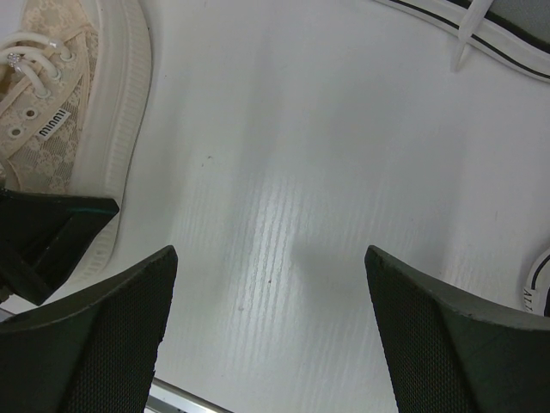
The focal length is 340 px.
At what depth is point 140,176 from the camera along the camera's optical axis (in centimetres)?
26.1

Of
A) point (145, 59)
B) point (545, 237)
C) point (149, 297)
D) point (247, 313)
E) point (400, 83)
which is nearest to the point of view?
point (149, 297)

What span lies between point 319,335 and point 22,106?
0.236 metres

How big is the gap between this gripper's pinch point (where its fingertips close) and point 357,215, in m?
0.079

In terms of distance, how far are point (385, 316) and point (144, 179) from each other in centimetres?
20.6

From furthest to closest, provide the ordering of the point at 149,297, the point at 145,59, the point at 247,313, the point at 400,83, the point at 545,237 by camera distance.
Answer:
the point at 145,59
the point at 247,313
the point at 400,83
the point at 545,237
the point at 149,297

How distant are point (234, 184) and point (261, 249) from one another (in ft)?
0.162

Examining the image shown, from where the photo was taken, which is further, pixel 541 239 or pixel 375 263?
pixel 541 239

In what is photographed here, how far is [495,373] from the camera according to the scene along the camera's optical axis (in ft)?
0.204

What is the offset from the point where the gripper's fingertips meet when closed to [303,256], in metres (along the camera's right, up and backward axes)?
(0.021, -0.011, -0.065)

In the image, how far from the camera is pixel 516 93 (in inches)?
7.16

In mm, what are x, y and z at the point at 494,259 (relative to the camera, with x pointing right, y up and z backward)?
(119, -28, -179)

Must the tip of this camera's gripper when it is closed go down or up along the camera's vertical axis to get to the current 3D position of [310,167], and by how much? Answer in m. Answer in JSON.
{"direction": "up", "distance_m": 0.046}

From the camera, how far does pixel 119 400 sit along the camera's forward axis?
0.094m

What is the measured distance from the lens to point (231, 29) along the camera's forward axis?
0.803ft

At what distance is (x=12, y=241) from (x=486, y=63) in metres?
0.287

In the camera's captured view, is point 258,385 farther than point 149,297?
Yes

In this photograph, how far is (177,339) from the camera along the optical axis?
0.784 ft

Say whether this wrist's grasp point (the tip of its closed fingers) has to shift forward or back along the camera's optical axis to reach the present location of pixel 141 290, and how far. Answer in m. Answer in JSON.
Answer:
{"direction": "back", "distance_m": 0.039}

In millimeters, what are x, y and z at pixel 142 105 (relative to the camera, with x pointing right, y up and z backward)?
(-104, 81, -264)

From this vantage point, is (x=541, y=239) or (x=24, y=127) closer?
(x=541, y=239)

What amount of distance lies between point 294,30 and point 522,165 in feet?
0.534

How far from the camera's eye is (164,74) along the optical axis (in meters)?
0.262

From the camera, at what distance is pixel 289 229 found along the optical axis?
0.219 meters

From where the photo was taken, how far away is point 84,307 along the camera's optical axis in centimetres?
8.2

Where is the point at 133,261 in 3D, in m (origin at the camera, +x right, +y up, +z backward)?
(-0.107, -0.042, -0.257)

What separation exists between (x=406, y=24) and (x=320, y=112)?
7.3cm
